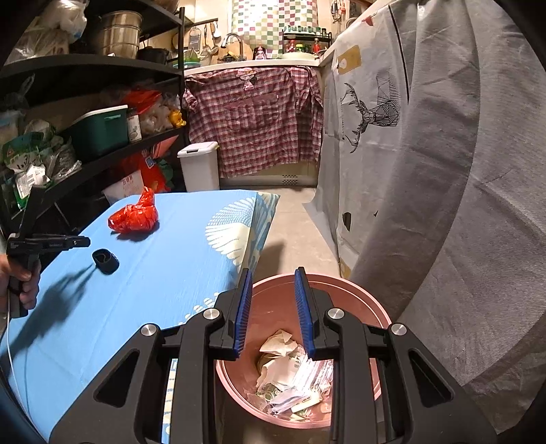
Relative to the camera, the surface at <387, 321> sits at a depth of 0.247m.
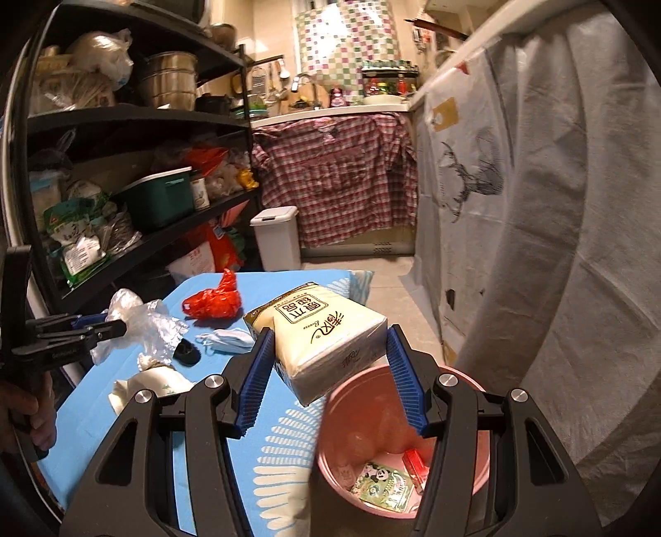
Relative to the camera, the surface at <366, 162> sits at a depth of 1.154m.
